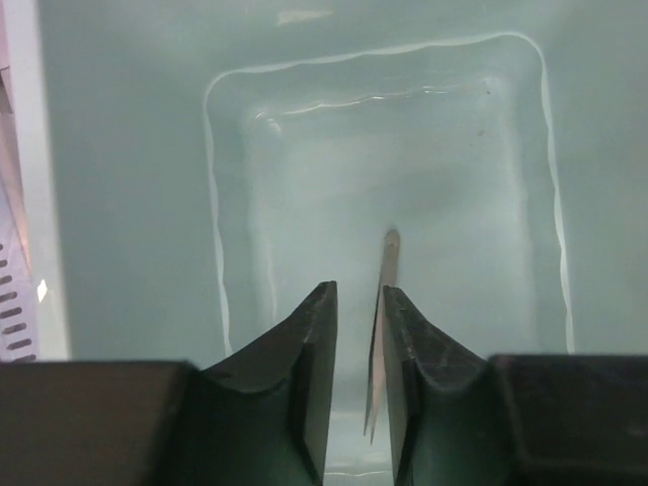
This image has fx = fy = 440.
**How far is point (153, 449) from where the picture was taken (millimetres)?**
33 millimetres

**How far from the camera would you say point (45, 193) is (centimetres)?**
14.2 centimetres

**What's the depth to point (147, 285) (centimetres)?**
17.8 centimetres

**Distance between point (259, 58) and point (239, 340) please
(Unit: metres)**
0.150 metres

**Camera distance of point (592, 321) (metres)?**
0.197 metres

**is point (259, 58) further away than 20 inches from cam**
No

